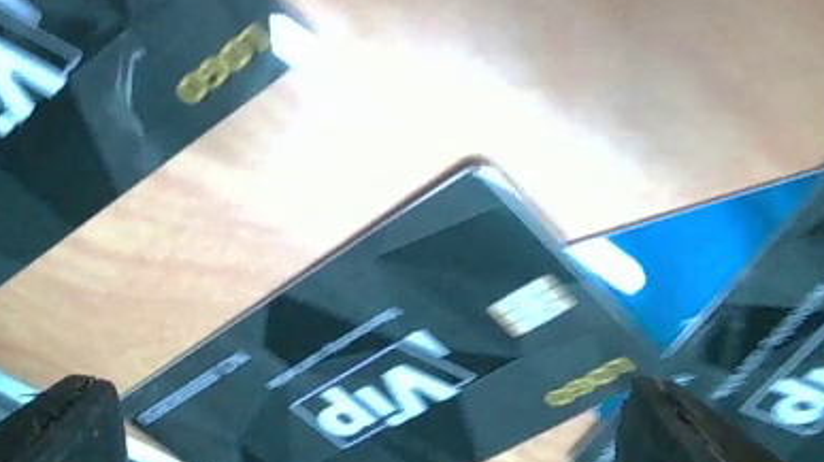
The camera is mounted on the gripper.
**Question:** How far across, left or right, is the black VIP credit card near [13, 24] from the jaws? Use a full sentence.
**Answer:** The lateral move that lines the hand up with the black VIP credit card near [13, 24] is 49 mm to the left.

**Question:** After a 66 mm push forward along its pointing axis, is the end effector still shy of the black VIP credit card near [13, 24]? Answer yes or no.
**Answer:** No

